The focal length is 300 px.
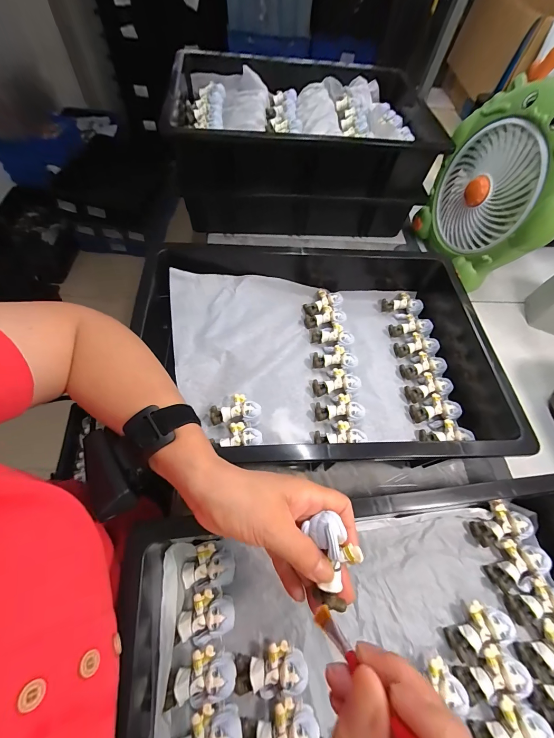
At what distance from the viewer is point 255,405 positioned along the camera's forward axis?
38.1 cm

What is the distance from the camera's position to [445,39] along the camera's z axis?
757 mm

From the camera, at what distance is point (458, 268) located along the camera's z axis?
52.7 cm

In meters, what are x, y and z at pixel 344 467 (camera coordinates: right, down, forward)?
(0.086, 0.125, 0.382)

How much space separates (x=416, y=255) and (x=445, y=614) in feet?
1.467

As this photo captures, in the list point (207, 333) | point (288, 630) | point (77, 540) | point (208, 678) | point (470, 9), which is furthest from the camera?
point (470, 9)

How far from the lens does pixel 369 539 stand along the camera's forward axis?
0.337 meters

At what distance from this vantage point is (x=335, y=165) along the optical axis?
0.475m

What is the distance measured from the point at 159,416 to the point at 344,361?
10.52 inches

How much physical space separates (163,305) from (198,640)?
44.0 centimetres

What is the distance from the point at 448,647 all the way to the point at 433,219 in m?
0.625

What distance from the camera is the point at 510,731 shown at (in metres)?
0.260

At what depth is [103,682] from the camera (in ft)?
0.572

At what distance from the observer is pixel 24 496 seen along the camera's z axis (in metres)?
0.181

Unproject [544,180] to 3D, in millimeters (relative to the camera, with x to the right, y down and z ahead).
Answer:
(346, -245, 392)

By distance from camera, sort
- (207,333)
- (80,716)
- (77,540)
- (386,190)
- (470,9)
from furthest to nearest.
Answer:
(470,9)
(386,190)
(207,333)
(77,540)
(80,716)

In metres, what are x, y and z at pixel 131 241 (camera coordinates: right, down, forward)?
(-1.126, -0.983, 2.332)

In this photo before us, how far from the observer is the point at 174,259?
1.449ft

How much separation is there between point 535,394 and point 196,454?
0.517 m

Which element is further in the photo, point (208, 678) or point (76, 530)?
point (208, 678)

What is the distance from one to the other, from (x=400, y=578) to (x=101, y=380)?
1.179 feet

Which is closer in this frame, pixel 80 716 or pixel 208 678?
pixel 80 716

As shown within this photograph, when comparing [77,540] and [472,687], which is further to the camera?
[472,687]
